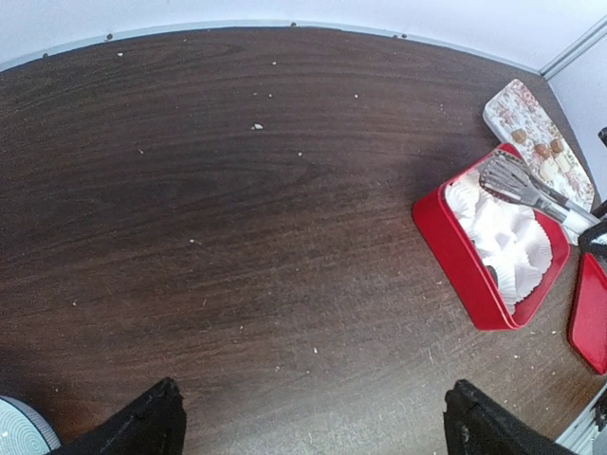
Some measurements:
1. What distance is there between point (152, 173) and point (364, 282), in millimeters? A rough figure will do. Say it as you would aloud.
two hundred thirty-nine millimetres
2. the depth at point (352, 395), in millimeters? A rough figure will do. Say it as you would aloud.
two hundred eighty-one millimetres
3. Could you estimate how far point (364, 282) is from the camera, in millimeters? A rough figure will do. Say it as you would aloud.
three hundred fifteen millimetres
4. Give me the depth of point (311, 314). Answer in millimeters. A rough figure will do. Say it as you would aloud.
two hundred ninety-three millimetres
